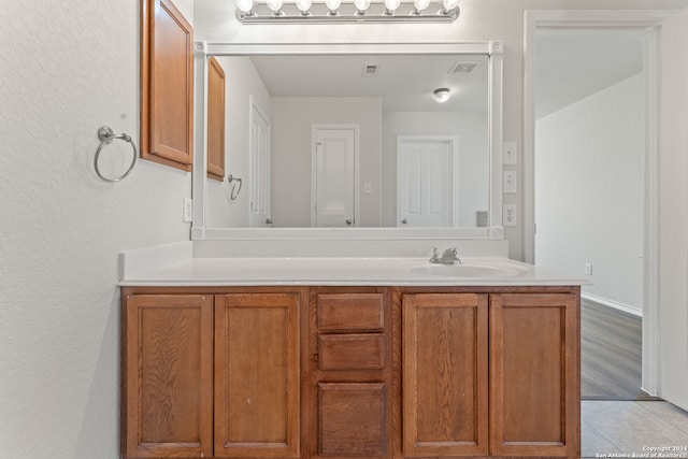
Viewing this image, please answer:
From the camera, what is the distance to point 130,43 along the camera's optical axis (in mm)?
1372

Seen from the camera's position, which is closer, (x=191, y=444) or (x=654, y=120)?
(x=191, y=444)

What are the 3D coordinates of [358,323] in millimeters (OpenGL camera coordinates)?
(51, -329, -1345)

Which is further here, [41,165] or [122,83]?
[122,83]

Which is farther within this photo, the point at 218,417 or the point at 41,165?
the point at 218,417

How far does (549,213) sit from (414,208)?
424cm

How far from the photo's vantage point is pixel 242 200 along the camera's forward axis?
195cm

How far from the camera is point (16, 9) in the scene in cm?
91

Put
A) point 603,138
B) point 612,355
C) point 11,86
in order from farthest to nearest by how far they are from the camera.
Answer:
point 603,138 > point 612,355 > point 11,86

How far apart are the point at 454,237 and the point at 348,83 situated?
3.09 feet

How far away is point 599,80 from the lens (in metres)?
3.88

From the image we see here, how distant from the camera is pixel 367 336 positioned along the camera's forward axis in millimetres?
1345

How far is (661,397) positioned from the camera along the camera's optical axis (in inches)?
79.1

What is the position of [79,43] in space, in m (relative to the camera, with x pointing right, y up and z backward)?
(-0.77, 0.54, -1.12)

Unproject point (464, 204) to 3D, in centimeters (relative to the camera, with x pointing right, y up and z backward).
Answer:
(61, 13, -194)

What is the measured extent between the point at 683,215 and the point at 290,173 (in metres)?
1.95

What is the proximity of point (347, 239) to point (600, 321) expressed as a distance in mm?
2938

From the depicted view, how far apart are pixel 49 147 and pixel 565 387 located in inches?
69.4

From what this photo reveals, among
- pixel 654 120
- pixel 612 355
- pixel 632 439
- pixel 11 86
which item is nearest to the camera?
pixel 11 86

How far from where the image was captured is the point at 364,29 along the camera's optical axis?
6.26 feet

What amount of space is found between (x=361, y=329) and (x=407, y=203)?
0.81 m

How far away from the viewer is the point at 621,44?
3008 millimetres

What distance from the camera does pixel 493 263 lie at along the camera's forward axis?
179cm
